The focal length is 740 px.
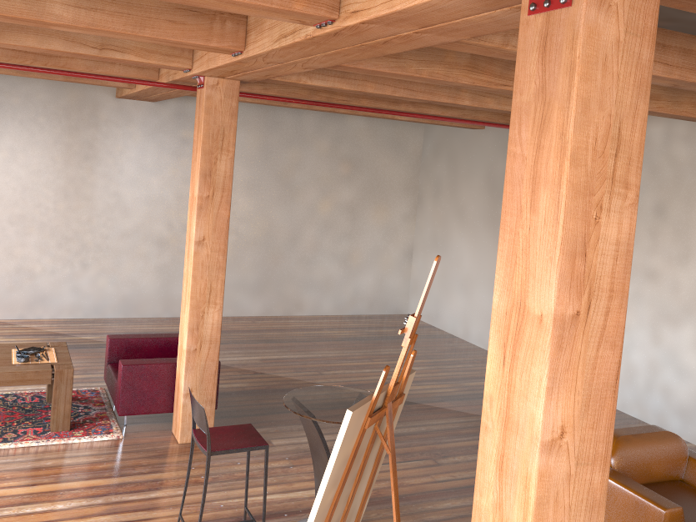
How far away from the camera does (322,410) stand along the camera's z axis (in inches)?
186

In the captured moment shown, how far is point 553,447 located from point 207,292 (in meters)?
4.42

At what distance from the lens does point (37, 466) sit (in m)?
5.73

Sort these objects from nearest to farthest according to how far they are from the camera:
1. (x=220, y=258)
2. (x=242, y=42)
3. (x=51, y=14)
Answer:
(x=51, y=14)
(x=242, y=42)
(x=220, y=258)

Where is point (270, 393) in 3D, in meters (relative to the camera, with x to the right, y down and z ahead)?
(-0.81, 1.38, 7.89)

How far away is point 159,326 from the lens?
33.9ft

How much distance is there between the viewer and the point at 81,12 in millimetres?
4152

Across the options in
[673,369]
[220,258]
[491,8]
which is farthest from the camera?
[673,369]

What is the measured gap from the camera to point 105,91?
395 inches

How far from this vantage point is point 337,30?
3327mm

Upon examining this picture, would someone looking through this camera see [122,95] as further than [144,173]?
No

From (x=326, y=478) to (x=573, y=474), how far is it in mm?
992

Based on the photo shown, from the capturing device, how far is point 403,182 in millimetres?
12176

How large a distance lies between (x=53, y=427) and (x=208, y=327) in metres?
1.53

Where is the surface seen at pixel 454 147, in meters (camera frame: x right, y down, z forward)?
(1.66, -1.77, 11.35)

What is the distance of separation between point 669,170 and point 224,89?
470 centimetres

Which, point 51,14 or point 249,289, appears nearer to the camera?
point 51,14

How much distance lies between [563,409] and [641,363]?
250 inches

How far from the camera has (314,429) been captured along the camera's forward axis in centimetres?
472

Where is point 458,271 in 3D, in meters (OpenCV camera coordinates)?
(1.67, 0.15, 11.23)

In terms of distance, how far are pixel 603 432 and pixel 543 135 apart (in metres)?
0.92

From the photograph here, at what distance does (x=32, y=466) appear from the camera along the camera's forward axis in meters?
5.72

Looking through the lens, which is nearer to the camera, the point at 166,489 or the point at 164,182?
the point at 166,489
